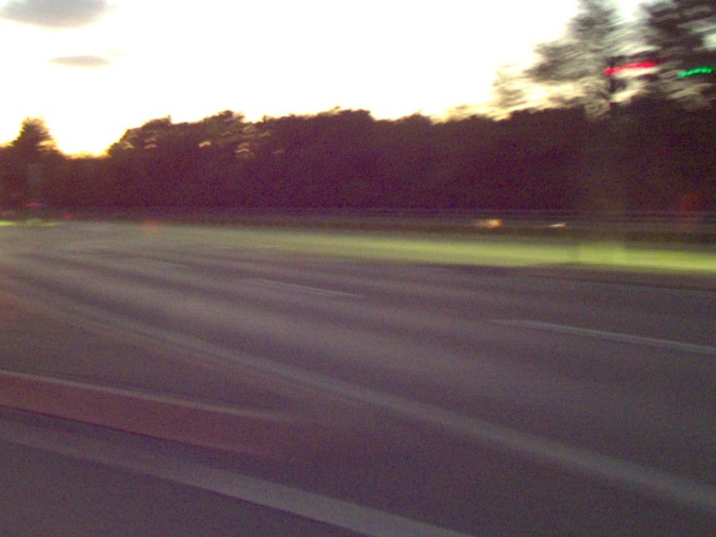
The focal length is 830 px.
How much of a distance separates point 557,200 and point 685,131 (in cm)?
686

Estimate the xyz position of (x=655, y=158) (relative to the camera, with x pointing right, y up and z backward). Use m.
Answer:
(12.38, 4.54, -36.52)

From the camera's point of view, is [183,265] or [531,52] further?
[531,52]

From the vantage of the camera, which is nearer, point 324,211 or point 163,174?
point 324,211

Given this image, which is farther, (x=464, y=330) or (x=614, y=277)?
(x=614, y=277)

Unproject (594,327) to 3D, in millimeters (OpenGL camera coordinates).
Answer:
(2432, -580, -9107)

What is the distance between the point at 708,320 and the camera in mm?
9392

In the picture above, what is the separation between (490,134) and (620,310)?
33.3 metres

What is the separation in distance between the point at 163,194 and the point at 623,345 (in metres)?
65.8

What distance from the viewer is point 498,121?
45.5m

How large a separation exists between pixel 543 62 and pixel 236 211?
25.0 m

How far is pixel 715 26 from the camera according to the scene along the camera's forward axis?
3269 centimetres

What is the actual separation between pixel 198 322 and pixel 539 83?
116 feet

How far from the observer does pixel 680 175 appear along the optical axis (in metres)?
35.2

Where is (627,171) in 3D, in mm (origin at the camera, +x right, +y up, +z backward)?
(12009, 4325, -39088)

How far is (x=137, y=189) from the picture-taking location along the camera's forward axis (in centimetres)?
7304

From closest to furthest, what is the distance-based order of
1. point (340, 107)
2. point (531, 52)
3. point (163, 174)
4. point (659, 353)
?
point (659, 353) < point (531, 52) < point (340, 107) < point (163, 174)

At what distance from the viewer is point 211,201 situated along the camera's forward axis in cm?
6395

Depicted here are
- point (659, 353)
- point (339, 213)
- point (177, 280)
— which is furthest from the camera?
point (339, 213)

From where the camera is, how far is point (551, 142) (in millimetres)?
40670

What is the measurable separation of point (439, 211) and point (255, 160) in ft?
60.6

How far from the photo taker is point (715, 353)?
7.61 meters

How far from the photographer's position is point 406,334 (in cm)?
860
